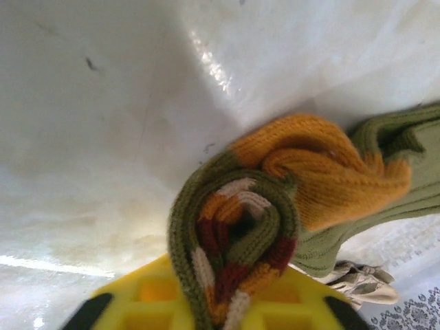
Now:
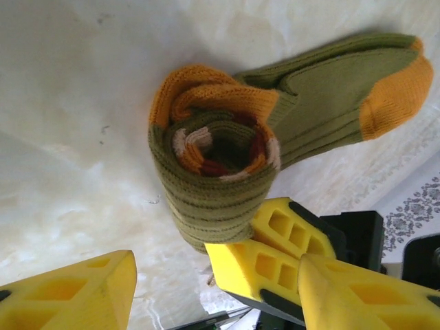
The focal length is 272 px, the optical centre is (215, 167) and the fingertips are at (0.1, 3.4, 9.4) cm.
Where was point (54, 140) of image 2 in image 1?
[149, 157]
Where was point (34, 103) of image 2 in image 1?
[136, 109]
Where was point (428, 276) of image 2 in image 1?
out of view
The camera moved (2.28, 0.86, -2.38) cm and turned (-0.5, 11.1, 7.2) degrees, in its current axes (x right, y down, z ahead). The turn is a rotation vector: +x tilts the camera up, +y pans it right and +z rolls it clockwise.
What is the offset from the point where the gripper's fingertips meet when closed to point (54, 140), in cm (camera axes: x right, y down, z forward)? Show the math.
In image 1: (149, 157)
Lens distortion: small
With the camera's turn undone = (149, 157) rotated by (0.5, -11.1, -7.2) degrees = (89, 166)
Shift in x = 89 - 54 = 35 px
Pixels from centre = 89 - 215 = -126 px
Depth = (focal length * move right - pixels from centre * move ahead) / shift = (272 * 2.28 - (-126) * (-2.38)) / 35 = (620.16 - 299.88) / 35 = 320.28 / 35 = 9.2 cm
Right of the camera = (x - centre x) * depth / focal length = (54 - 215) * 9.2 / 272 = -5.4 cm
Down from the camera = (y - centre y) * depth / focal length = (140 - 167) * 9.2 / 272 = -0.9 cm
Offset = (right, down, depth) - fingertips = (-5.4, -0.9, 9.2) - (0.1, 3.4, 9.4) = (-5.5, -4.3, -0.2) cm
Between the fingers? no
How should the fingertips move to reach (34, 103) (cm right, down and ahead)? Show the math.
In image 1: (136, 109)
Lens distortion: small
With the camera's turn undone = (136, 109) rotated by (0.5, -11.1, -7.2) degrees = (67, 116)
Shift in x = 67 - 34 = 33 px
Pixels from centre = 67 - 215 = -148 px
Depth = (focal length * move right - pixels from centre * move ahead) / shift = (272 * 2.28 - (-148) * (-2.38)) / 33 = (620.16 - 352.24) / 33 = 267.92 / 33 = 8.1 cm
Right of the camera = (x - centre x) * depth / focal length = (34 - 215) * 8.1 / 272 = -5.4 cm
Down from the camera = (y - centre y) * depth / focal length = (103 - 167) * 8.1 / 272 = -1.9 cm
Offset = (right, down, depth) - fingertips = (-5.4, -1.9, 8.1) - (0.1, 3.4, 9.4) = (-5.5, -5.3, -1.3) cm
Between the fingers? no
